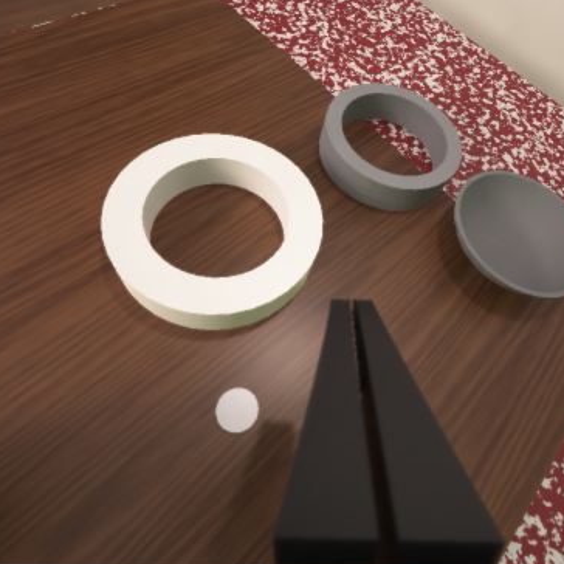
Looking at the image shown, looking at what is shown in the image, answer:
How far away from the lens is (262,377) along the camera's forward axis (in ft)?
0.668

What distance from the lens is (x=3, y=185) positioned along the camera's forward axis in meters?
0.231

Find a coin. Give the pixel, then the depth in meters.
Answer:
[237, 409], 0.195 meters

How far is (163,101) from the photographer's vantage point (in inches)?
10.66

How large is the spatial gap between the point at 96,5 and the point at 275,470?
180.9 centimetres

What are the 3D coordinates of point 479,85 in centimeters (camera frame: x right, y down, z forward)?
(18.1, -17.9, 32.9)

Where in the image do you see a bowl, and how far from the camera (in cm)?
(522,234), 25.5 cm

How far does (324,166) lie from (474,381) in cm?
16.3

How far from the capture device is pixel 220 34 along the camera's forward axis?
1.010 ft

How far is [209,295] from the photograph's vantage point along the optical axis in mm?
192

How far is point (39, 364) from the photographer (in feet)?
0.643

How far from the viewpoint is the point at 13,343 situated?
7.82 inches

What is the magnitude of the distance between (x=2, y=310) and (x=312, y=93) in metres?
0.240

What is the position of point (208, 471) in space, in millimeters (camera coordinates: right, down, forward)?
(-31, 82, 185)

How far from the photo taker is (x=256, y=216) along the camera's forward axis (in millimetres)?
242
